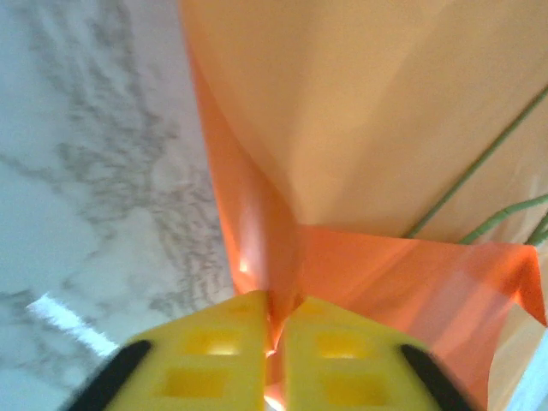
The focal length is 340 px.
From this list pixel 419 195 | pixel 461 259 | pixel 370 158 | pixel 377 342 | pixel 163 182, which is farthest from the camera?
pixel 461 259

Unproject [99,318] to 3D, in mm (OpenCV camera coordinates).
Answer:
(-51, 34, 97)

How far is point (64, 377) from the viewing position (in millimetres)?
98

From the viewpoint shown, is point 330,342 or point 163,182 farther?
point 163,182

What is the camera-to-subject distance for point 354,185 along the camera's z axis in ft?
0.451

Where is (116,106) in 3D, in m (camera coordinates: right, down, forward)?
(-0.038, -0.024, 0.081)

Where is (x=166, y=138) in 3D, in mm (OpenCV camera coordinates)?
(-29, -18, 90)

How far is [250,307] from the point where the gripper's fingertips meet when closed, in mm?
17

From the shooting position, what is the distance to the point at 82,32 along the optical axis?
73 millimetres

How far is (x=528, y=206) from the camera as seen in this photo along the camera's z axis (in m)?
0.253

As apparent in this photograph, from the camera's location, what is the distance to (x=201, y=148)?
0.097 metres

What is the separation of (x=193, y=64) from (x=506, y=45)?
16.2 cm

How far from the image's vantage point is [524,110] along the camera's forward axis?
198mm

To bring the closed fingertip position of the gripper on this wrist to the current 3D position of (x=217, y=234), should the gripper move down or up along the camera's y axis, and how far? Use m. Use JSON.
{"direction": "up", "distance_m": 0.020}

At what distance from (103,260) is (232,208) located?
0.039 meters

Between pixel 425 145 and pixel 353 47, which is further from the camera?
pixel 425 145

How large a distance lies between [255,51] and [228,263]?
68 mm

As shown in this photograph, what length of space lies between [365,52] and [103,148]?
91 mm

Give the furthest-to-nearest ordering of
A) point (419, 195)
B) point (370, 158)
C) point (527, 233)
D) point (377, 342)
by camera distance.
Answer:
1. point (527, 233)
2. point (419, 195)
3. point (370, 158)
4. point (377, 342)

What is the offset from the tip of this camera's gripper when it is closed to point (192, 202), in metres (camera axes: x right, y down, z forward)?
(-0.025, -0.030, 0.006)

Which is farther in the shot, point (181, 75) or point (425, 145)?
point (425, 145)

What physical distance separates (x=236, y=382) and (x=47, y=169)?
6.4 cm

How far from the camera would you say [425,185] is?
167 mm

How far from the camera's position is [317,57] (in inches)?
4.20

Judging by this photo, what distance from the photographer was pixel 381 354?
6.3cm

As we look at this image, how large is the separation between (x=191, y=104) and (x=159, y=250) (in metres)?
0.044

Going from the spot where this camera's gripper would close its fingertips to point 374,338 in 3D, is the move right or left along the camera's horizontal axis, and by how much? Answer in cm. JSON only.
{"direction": "right", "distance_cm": 2.0}
